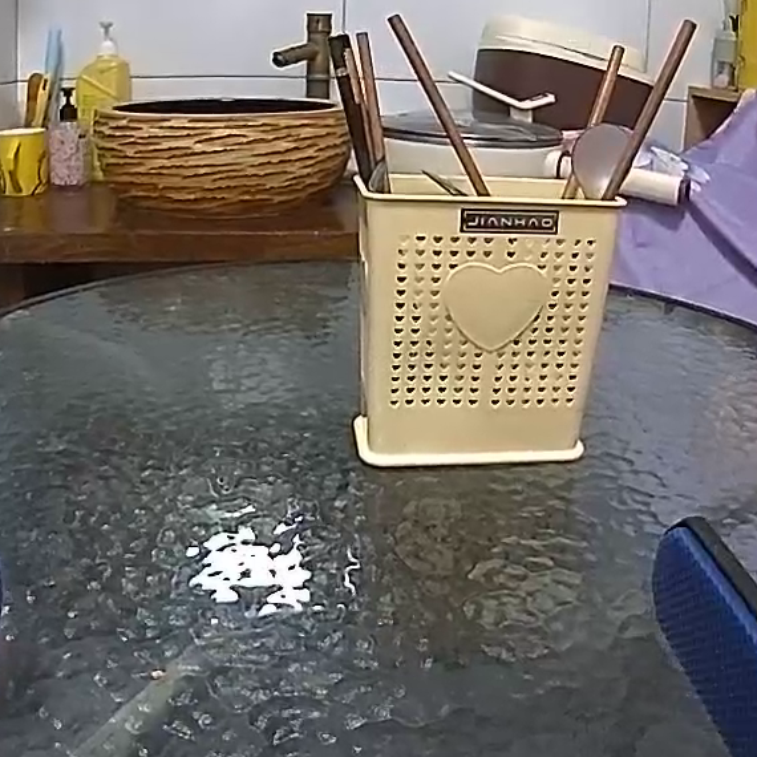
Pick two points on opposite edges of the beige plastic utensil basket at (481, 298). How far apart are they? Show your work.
True span ≈ 13.5 cm
Opposite edges: (361, 319), (600, 325)
Span in the image = sqrt((600 - 361)^2 + (325 - 319)^2) = 239 px
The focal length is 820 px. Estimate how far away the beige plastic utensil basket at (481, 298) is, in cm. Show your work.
Depth = focal length * true span / span in the image = 820 * 13.5 / 239 = 46.3 cm
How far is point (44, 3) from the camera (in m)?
1.352
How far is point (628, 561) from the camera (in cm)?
36.8
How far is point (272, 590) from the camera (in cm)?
35.0
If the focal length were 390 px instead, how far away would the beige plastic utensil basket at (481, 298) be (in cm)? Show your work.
Depth = focal length * true span / span in the image = 390 * 13.5 / 239 = 22.0 cm
